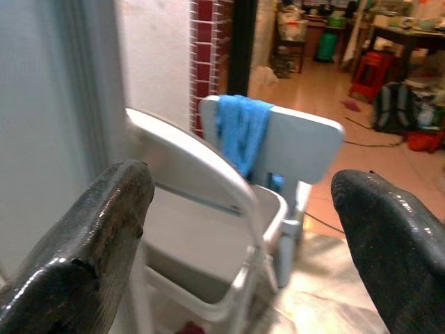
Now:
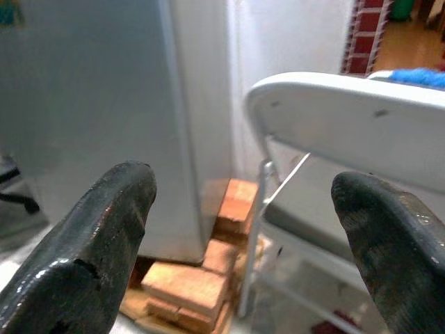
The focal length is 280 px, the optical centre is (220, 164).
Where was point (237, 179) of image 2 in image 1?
hidden
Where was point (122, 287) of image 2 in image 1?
on the gripper
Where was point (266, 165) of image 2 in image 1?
hidden
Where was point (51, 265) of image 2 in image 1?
on the gripper
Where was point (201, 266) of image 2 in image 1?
hidden
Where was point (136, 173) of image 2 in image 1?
on the gripper
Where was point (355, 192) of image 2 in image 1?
on the gripper
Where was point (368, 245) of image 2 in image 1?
on the gripper
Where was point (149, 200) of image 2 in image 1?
on the gripper
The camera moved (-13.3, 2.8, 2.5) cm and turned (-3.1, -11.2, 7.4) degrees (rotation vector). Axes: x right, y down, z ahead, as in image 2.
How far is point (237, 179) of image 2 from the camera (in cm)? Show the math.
Match in image 1: hidden, so can't triangulate
Depth by eye ≈ 110.6 cm
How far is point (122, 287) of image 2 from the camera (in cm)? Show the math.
Match in image 1: it moves with the camera, so can't triangulate
Depth by eye ≈ 7.4 cm
